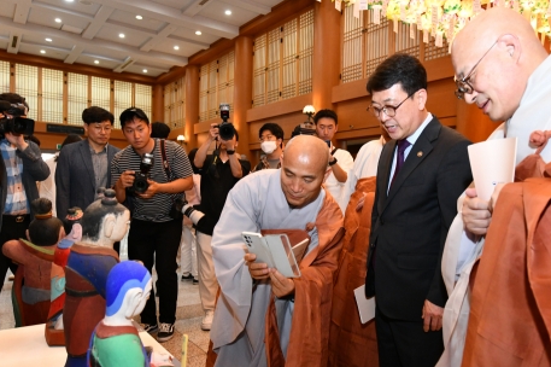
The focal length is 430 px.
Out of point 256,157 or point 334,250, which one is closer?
point 334,250

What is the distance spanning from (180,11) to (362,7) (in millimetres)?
5894

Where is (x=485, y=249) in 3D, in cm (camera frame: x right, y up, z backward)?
(45, -14, -89)

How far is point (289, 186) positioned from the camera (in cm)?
159

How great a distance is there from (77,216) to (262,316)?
94 cm

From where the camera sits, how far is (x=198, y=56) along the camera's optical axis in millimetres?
11436

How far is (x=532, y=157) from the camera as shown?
0.97m

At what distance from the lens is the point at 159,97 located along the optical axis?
46.1 ft

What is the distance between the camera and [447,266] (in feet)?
4.01

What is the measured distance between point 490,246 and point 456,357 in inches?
17.5

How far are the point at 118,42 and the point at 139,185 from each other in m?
9.36

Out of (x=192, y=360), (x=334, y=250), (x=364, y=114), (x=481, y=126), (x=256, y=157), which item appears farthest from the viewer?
(x=256, y=157)

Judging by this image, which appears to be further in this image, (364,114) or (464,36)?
(364,114)

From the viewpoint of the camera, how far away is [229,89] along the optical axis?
35.3 feet

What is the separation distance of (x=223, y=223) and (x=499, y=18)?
1.14 metres

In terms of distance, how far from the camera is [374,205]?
5.71 feet

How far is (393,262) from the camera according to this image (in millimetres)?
1489

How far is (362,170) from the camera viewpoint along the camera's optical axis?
2450mm

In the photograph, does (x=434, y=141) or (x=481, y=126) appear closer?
(x=434, y=141)

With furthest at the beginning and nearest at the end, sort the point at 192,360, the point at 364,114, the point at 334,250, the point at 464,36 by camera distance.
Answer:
the point at 364,114, the point at 192,360, the point at 334,250, the point at 464,36

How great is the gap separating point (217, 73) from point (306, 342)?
34.3 ft

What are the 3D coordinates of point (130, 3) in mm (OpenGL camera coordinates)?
(-2641, 3311, -8286)

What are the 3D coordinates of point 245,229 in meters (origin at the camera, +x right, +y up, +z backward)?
(-0.11, -0.18, -1.67)
